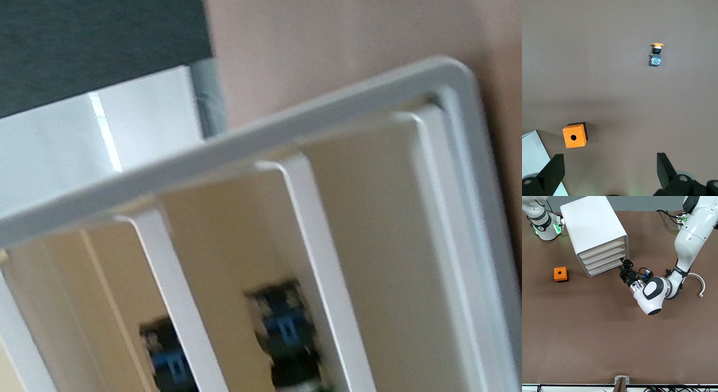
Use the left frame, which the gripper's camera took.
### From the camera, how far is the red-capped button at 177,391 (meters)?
0.290 m

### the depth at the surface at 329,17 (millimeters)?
364 mm

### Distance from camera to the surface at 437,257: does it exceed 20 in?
no

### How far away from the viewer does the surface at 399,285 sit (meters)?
0.330 m

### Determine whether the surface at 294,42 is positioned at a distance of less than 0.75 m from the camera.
yes

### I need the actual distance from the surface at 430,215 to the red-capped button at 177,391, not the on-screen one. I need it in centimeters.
16.9 cm

